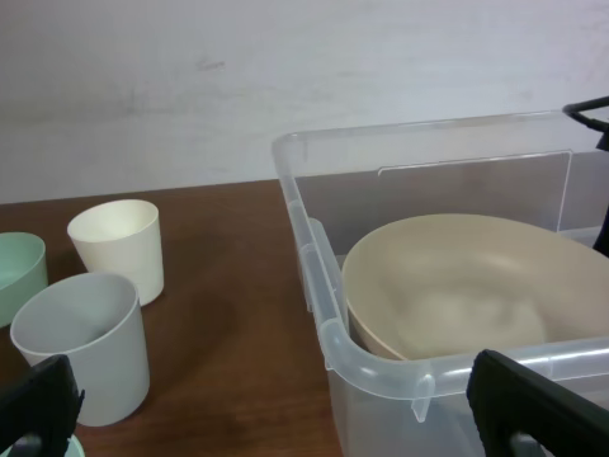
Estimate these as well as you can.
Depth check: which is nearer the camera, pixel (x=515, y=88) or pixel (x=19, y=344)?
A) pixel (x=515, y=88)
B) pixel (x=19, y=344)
B)
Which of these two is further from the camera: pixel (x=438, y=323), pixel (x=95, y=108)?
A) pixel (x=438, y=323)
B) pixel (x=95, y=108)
B)
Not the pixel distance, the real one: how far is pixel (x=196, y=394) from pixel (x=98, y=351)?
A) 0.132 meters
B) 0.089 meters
B)
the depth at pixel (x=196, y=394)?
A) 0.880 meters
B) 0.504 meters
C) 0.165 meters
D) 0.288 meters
D)
